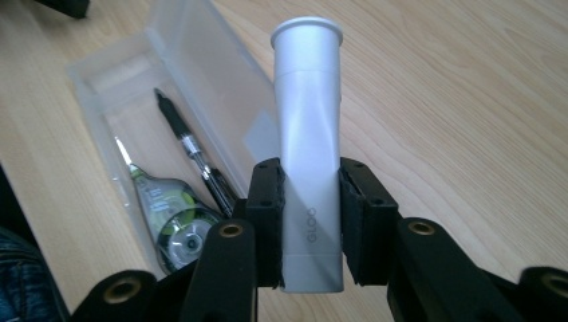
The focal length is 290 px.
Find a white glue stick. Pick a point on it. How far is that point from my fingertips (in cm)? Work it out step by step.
Where the fingertips would meet: pixel (306, 177), depth ~ 11.2 cm
White glue stick: pixel (308, 161), depth ~ 9.1 cm
Ahead = object depth - fingertip depth = 9.1 - 11.2 = -2.1 cm
Right of the fingertips ~ -0.1 cm
Down from the fingertips ~ -0.6 cm
Straight-line distance = sqrt(ahead**2 + right**2 + down**2) = sqrt((-2.1)**2 + (-0.1)**2 + (-0.6)**2) = 2.2 cm
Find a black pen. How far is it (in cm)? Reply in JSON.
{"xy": [190, 153], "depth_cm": 21.8}
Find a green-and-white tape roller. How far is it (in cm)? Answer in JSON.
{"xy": [168, 215], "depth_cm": 19.2}
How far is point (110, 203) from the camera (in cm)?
21.5
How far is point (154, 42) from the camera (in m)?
0.27
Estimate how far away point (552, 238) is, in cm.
20.0
